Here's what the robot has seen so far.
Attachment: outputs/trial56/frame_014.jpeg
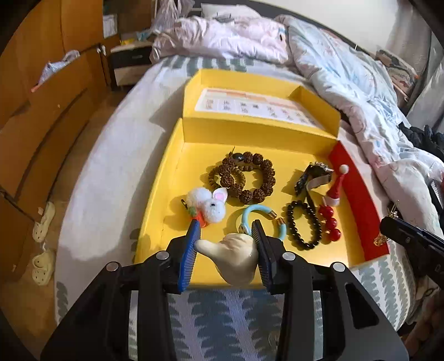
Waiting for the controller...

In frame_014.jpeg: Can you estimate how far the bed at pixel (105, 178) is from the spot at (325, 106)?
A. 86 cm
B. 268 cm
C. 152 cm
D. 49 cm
D
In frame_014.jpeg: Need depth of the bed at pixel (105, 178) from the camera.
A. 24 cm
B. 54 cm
A
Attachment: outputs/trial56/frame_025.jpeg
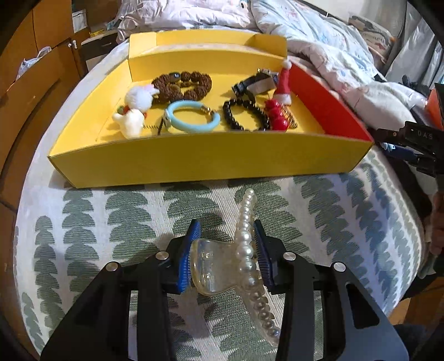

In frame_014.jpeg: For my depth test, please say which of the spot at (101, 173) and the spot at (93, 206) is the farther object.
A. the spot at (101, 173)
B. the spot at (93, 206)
A
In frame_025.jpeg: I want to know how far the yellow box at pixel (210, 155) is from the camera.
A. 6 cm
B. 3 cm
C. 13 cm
C
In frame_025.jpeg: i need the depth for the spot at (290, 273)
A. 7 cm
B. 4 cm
A
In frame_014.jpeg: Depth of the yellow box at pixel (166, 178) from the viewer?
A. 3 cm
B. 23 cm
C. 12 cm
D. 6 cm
B
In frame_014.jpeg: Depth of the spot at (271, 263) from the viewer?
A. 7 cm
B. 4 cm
A
